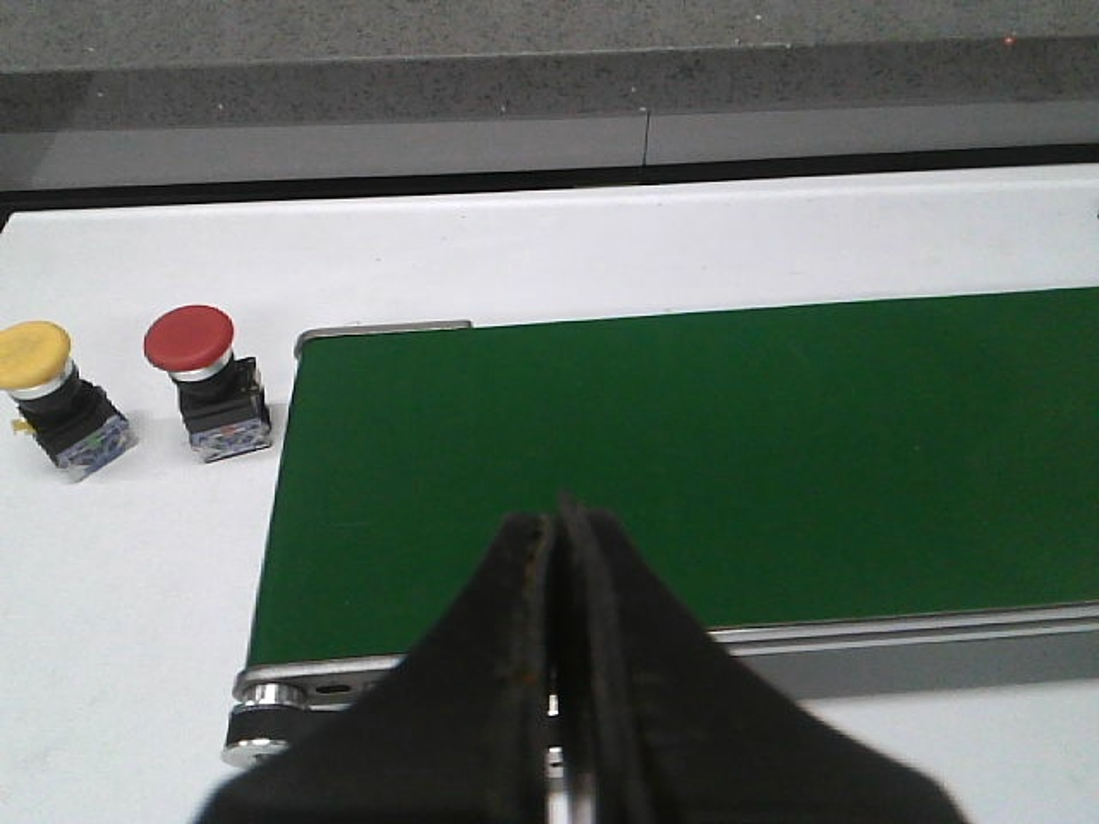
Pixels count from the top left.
**Question:** What's the z-distance of the red button at column 189, row 339 from the camera? Give it in inches. Digits only.
**Answer:** 15

**Question:** How far from the camera would you say the yellow button at column 36, row 347 is? Give it in inches. Digits only.
**Answer:** 15

